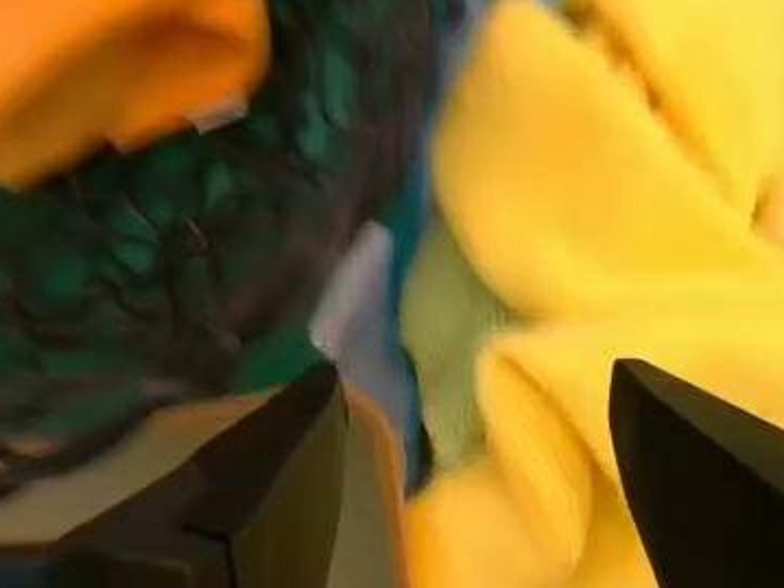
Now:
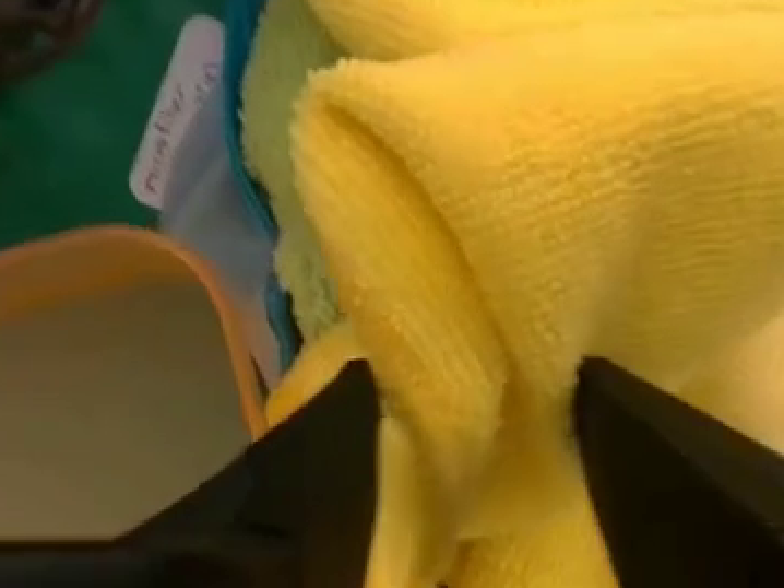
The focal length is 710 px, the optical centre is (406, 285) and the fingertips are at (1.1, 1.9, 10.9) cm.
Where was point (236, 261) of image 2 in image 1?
[391, 405]
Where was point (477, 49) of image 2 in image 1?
[586, 323]
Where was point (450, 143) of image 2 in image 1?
[569, 376]
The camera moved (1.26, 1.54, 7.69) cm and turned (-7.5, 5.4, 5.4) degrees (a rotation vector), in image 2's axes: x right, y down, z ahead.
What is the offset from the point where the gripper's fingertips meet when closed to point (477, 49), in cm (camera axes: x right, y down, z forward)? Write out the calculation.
In image 1: (586, 323)
Lens distortion: small
Without the rotation = (586, 323) rotated by (7.5, -5.4, -5.4) degrees = (515, 216)
Disparity in y = 216 − 49 = 167 px
Pixels from centre = 216 − 285 = -69 px
Depth = (focal length × move down − pixels from centre × move ahead) / disparity = (710 × 1.54 − (-69) × 7.69) / 167 = (1093.4 − (-530.61)) / 167 = 1624.01 / 167 = 9.7 cm
Right of the camera = (x − centre x) × depth / focal length = (477 − 406) × 9.7 / 710 = 1.0 cm
Down from the camera = (y − centre y) × depth / focal length = (49 − 285) × 9.7 / 710 = -3.2 cm
Offset = (right, down, depth) − fingertips = (1.0, -3.2, 9.7) − (1.1, 1.9, 10.9) = (-0.1, -5.1, -1.2) cm
Between the fingers? no
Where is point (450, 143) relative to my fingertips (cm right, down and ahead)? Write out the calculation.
In image 1: (569, 376)
Lens distortion: small
Without the rotation = (569, 376) rotated by (7.5, -5.4, -5.4) degrees = (502, 270)
Disparity in y = 270 − 143 = 127 px
Pixels from centre = 270 − 285 = -15 px
Depth = (focal length × move down − pixels from centre × move ahead) / disparity = (710 × 1.54 − (-15) × 7.69) / 127 = (1093.4 − (-115.35)) / 127 = 1208.75 / 127 = 9.5 cm
Right of the camera = (x − centre x) × depth / focal length = (450 − 406) × 9.5 / 710 = 0.6 cm
Down from the camera = (y − centre y) × depth / focal length = (143 − 285) × 9.5 / 710 = -1.9 cm
Offset = (right, down, depth) − fingertips = (0.6, -1.9, 9.5) − (1.1, 1.9, 10.9) = (-0.5, -3.8, -1.4) cm
Between the fingers? no
